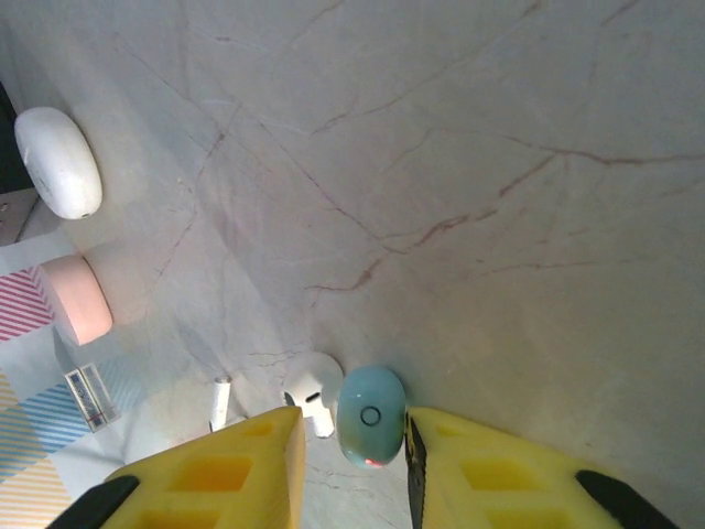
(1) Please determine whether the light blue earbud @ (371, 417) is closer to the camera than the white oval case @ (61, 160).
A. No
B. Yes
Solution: B
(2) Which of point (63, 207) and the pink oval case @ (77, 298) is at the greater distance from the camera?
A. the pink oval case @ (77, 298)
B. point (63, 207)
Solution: A
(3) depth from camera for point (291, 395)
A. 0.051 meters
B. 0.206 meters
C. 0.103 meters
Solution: C
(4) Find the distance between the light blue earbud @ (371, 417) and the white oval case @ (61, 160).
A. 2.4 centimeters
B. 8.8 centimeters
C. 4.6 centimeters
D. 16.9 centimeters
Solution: D
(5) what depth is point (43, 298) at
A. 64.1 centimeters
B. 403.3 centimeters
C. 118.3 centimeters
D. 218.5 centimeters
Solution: A
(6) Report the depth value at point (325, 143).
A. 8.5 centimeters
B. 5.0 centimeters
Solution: A
